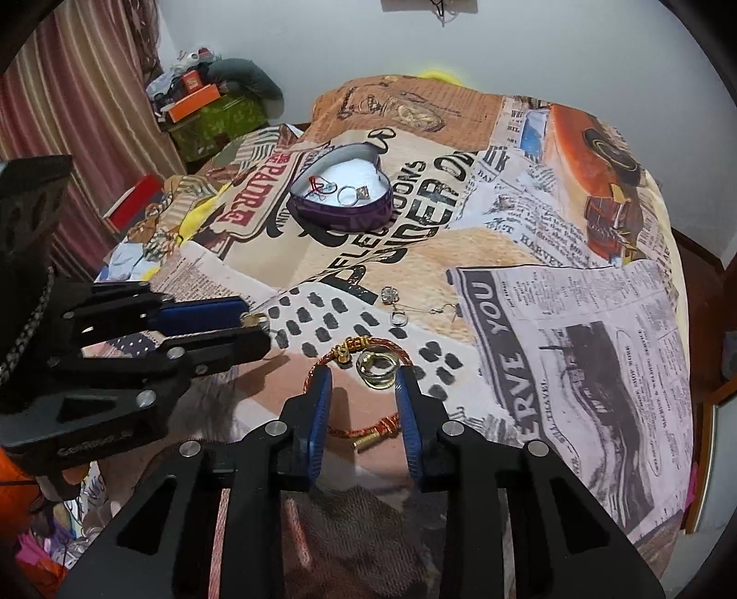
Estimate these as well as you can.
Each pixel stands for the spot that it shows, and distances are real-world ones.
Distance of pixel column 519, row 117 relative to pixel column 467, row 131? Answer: about 179 mm
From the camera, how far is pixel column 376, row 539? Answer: about 81 mm
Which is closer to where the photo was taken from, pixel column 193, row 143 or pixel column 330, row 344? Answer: pixel column 330, row 344
